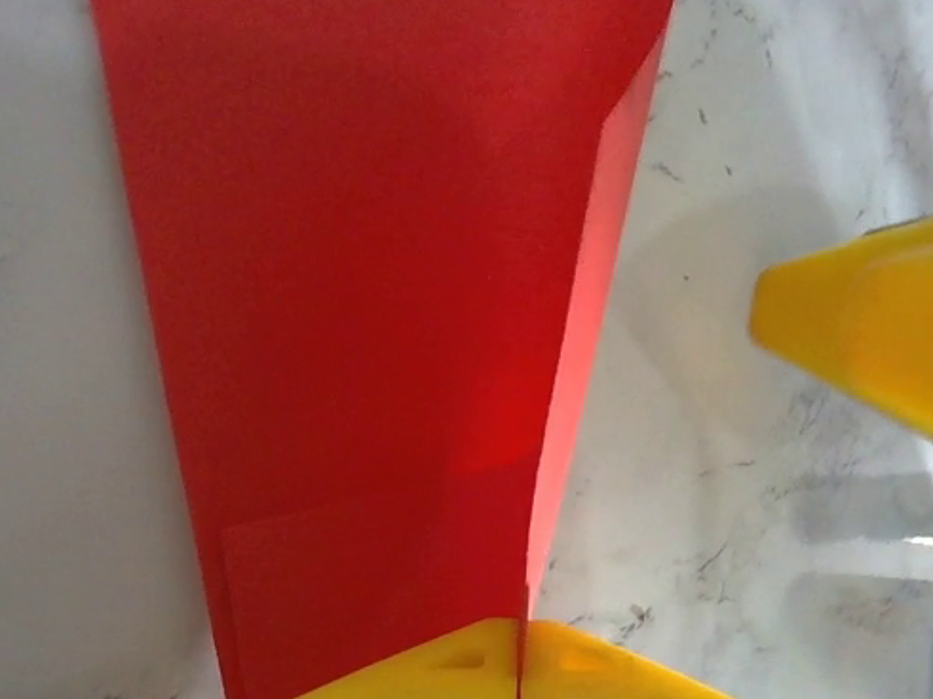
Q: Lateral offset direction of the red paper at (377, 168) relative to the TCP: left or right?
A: left
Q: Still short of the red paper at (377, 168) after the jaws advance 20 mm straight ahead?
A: yes
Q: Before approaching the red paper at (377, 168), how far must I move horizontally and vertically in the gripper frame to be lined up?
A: left: 21 mm; up: 53 mm
